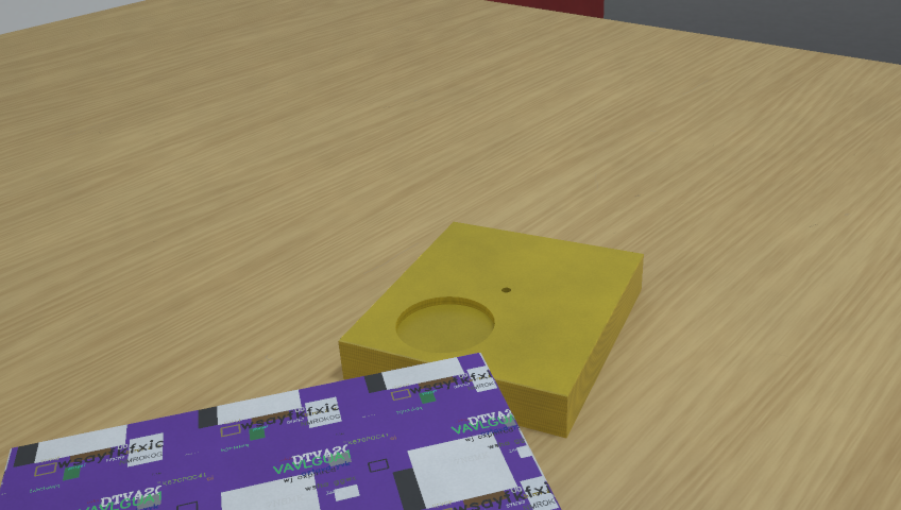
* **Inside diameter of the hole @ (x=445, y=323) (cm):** 4.7
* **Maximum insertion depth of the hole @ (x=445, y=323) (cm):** 0.5
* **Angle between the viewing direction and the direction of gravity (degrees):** 60
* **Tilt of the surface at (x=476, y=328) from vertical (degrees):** 90
